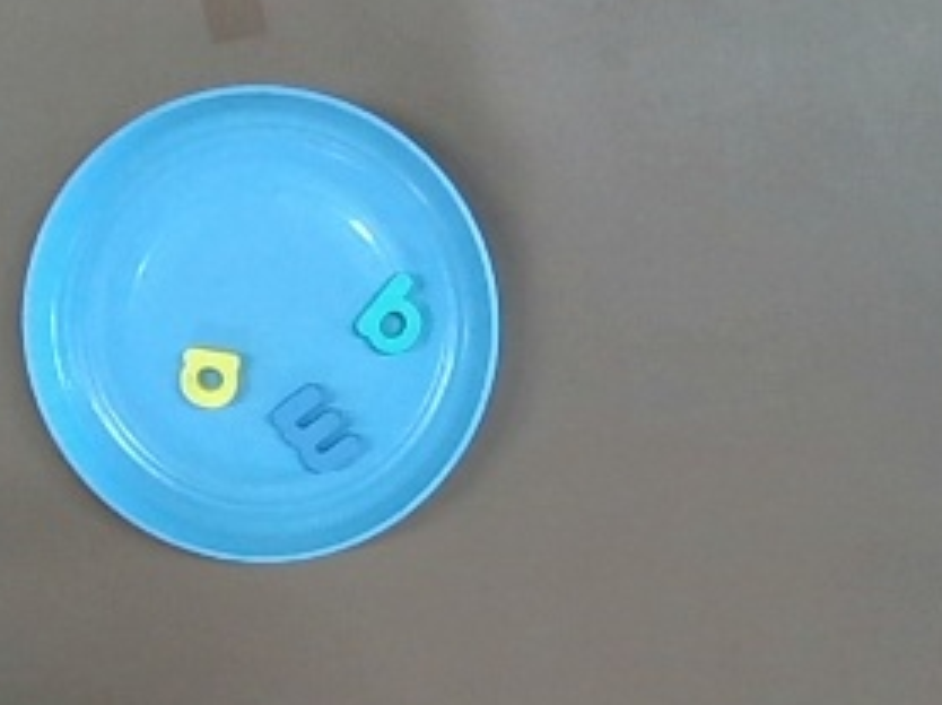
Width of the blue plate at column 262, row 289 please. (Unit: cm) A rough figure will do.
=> 20 cm
